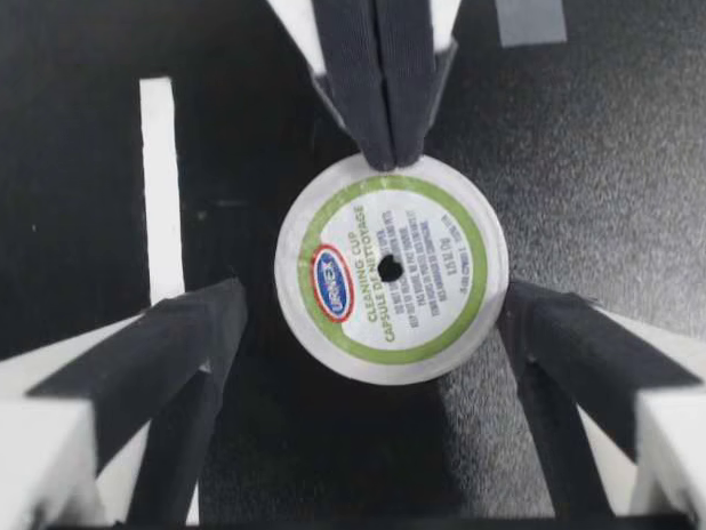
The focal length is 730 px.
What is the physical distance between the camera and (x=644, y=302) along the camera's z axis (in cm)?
19.1

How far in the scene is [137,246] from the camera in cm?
19.4

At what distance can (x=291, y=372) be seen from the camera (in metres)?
0.189

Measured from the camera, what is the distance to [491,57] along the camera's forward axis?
0.652 ft

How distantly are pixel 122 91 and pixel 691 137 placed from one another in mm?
155

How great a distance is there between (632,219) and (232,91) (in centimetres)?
11.3

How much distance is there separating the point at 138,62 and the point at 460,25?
8.9 cm

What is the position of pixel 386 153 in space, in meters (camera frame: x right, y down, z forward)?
(0.007, -0.022, 0.147)

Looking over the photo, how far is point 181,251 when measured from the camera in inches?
7.62

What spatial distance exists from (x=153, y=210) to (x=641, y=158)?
13.2 cm

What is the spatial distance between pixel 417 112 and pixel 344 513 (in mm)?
104

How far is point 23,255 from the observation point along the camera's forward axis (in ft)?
0.636

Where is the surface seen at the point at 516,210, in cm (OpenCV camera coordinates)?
(4.4, -1.5, 19.4)

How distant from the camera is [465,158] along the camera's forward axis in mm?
196

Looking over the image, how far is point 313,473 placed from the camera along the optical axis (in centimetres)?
18.6

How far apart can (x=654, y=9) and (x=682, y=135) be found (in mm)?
37

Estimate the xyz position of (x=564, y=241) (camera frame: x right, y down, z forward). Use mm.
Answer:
(56, -6, 193)

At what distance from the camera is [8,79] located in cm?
19.9
